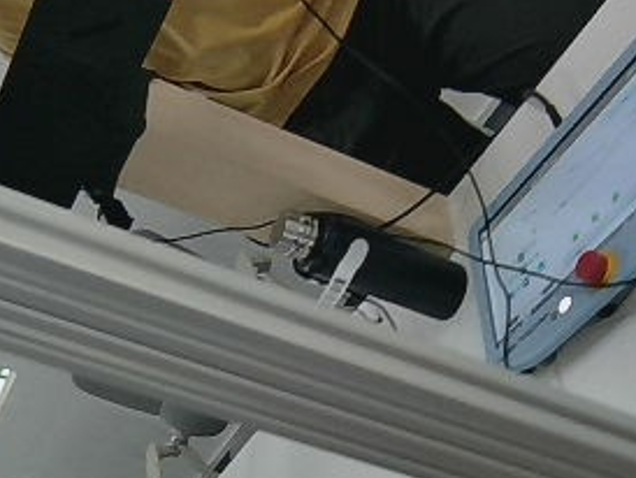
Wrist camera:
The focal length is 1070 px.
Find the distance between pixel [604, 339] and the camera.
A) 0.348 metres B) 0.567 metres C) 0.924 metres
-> C)
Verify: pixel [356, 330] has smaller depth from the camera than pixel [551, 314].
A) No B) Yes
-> B)
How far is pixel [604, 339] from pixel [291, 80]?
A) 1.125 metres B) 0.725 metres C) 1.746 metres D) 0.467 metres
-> B)
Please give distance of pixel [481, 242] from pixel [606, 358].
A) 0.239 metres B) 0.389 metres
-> A)
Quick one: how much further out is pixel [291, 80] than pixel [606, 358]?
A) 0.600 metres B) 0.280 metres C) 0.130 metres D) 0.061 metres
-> A)
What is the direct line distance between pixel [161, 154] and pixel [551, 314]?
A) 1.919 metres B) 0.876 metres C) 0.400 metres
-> C)
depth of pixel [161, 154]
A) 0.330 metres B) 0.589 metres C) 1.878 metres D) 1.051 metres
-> D)
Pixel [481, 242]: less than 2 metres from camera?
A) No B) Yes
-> B)
